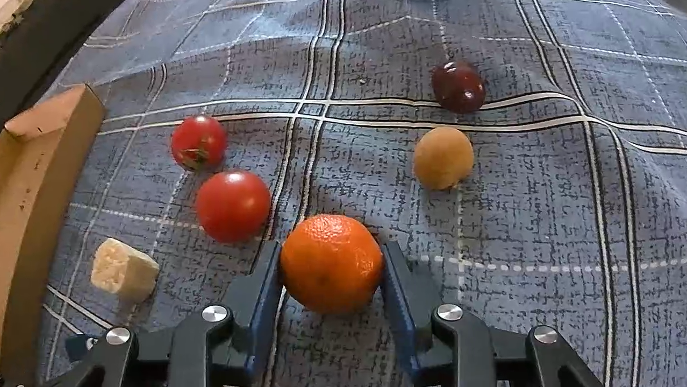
Input: Of the two, the dark plum and the orange, which is closest to the camera?
Output: the orange
Input: How far should the jaws open to grab the orange?
Output: 3.4 centimetres
Input: What's the length of the vector from the dark plum near (x=458, y=86) to the orange near (x=331, y=264)?
Output: 10.6 centimetres
